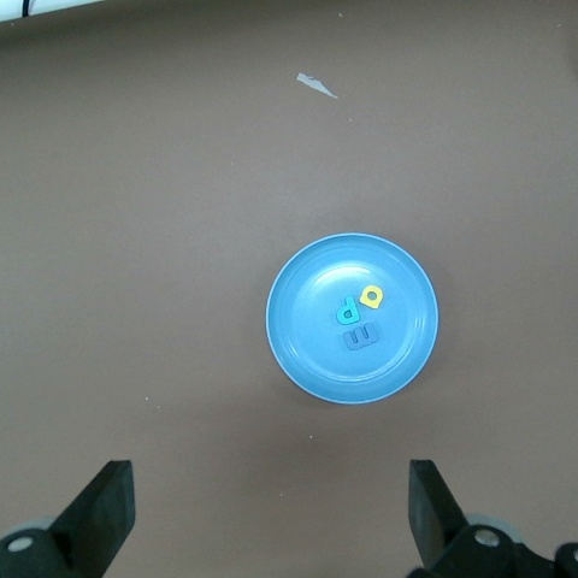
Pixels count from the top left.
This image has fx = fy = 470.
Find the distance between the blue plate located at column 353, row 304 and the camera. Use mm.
549
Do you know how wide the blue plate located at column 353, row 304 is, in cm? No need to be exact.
20
